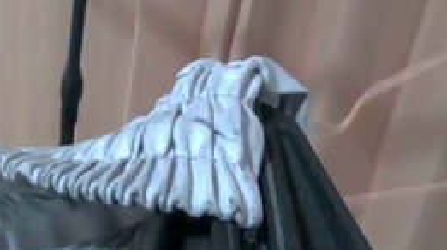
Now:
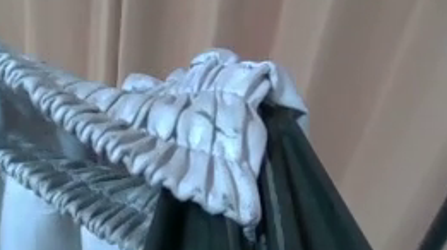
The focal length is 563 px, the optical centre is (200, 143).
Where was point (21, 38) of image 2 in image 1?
hidden
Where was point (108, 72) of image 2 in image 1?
out of view
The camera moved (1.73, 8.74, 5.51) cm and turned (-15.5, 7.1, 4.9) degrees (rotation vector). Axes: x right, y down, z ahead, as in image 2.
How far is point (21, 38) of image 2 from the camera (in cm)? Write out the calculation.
Same point in image 1: hidden, so can't triangulate
Depth ~ 112.0 cm
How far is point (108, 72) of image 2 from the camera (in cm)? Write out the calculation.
Same point in image 1: out of view, so can't triangulate
Depth ~ 108.8 cm
